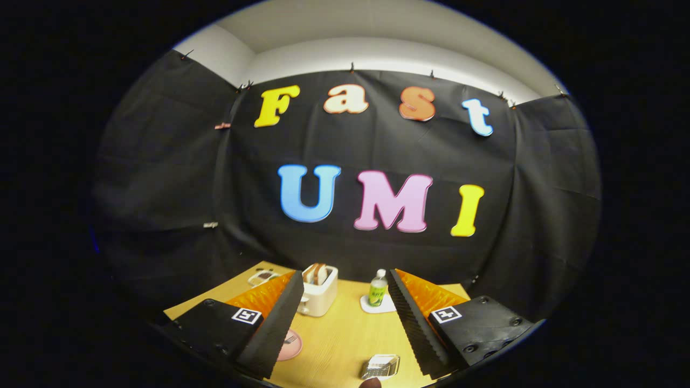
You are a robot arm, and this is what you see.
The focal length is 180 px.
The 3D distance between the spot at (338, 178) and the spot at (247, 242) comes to 0.790 meters.
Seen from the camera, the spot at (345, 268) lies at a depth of 0.907 meters.
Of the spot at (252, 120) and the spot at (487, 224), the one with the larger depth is the spot at (252, 120).
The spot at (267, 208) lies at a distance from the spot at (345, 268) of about 0.593 meters.
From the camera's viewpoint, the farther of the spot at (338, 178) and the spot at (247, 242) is the spot at (247, 242).
